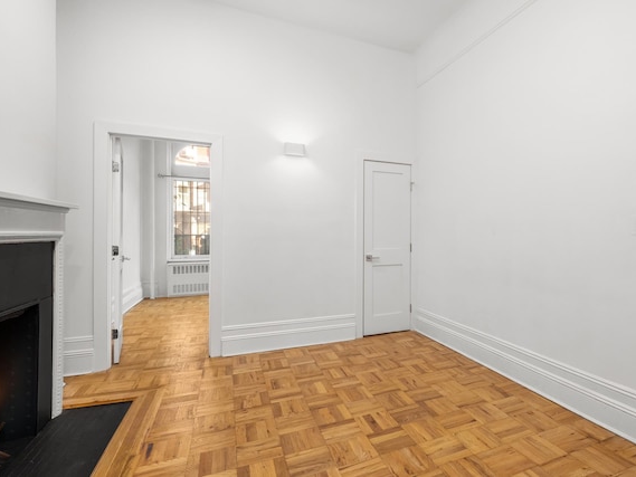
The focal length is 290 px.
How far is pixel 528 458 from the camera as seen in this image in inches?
61.1

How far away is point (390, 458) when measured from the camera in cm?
152

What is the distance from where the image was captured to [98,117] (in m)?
2.38

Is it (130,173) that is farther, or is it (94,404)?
(130,173)

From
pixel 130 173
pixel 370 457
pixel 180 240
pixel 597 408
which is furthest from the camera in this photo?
pixel 180 240

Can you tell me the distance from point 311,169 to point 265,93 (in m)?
0.87

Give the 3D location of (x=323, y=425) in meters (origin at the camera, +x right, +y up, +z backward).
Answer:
(0.03, -1.13, -1.77)

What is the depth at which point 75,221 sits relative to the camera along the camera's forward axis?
7.67ft

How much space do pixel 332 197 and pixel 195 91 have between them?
1656mm

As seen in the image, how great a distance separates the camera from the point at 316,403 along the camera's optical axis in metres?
1.99

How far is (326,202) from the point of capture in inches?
123

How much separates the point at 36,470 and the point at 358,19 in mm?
4092

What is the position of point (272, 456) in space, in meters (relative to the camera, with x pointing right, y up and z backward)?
(-0.24, -1.14, -1.51)

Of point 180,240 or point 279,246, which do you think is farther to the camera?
point 180,240

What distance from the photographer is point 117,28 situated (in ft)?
7.96

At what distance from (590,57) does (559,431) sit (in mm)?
2367

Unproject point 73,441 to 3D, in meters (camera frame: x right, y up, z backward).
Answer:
(-1.35, -1.12, -1.56)

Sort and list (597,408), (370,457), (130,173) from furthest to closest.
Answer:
(130,173) > (597,408) > (370,457)

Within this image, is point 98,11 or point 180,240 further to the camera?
point 180,240

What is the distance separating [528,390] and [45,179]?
379 centimetres

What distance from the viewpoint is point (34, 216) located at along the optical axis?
5.20 ft

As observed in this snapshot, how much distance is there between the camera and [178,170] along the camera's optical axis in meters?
5.11

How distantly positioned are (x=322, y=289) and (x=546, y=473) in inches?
81.2
